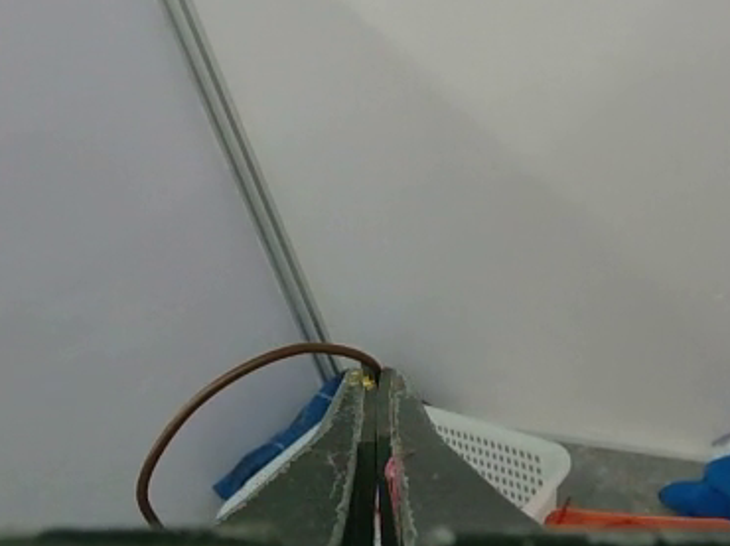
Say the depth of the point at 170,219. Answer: Around 1.026 m.
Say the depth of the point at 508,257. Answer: Around 0.907 m.
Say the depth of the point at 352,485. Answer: Around 0.090 m.
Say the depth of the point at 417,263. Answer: Around 1.000 m.
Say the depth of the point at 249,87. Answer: Around 1.030 m.
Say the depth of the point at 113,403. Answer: Around 0.968 m.
